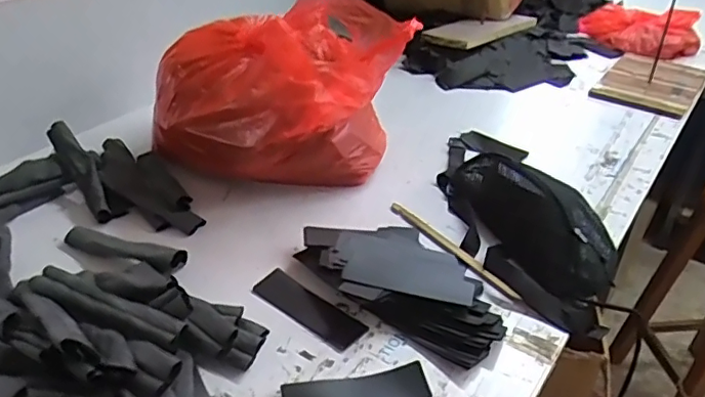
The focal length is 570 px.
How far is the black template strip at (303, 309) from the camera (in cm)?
68.2
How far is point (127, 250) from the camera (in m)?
0.716
